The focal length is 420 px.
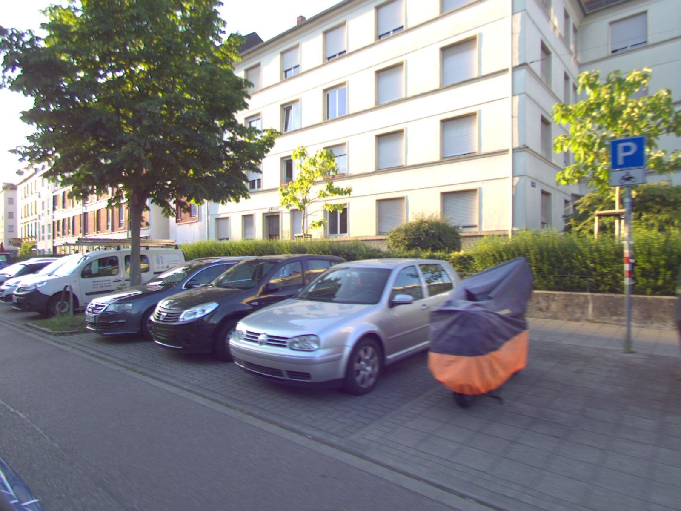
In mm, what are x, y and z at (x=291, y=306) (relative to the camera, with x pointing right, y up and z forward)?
(-614, -624, 5313)

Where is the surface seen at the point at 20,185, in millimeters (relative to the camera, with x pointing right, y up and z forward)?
(-58424, 12392, 76282)

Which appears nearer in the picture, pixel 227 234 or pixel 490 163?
pixel 490 163

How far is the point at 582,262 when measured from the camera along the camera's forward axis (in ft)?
28.3

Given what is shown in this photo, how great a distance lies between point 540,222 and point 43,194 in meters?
71.6

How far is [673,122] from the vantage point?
5656mm

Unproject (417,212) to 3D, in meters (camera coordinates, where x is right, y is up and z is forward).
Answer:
(3.42, 1.85, 18.83)

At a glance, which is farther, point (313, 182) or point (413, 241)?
point (313, 182)

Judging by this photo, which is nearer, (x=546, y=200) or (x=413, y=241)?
(x=413, y=241)

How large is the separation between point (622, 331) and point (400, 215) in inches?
498

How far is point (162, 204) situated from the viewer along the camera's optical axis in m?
10.2

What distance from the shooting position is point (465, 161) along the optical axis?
1742 cm

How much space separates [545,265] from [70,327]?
33.7 ft

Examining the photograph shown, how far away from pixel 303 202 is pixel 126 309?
12.6m

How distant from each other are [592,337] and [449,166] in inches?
464

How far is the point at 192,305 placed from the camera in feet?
19.7

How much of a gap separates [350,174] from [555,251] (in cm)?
1350

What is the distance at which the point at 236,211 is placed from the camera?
89.9 ft

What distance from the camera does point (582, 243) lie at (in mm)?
8713

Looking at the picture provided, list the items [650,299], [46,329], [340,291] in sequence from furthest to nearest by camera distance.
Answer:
[46,329] > [650,299] > [340,291]

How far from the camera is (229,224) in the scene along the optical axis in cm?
2792

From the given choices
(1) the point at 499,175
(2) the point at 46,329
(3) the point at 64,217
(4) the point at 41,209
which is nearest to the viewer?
(2) the point at 46,329

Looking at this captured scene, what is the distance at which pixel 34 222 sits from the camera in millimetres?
68221
